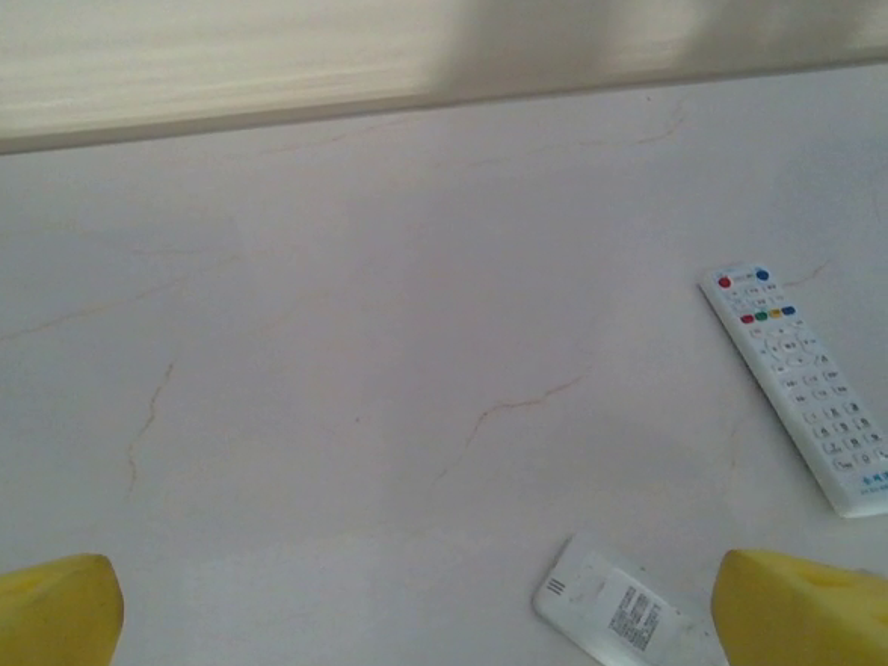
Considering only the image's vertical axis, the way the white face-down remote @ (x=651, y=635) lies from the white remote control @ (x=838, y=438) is down.
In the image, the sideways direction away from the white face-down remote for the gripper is left.
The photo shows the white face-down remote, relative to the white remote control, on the left.
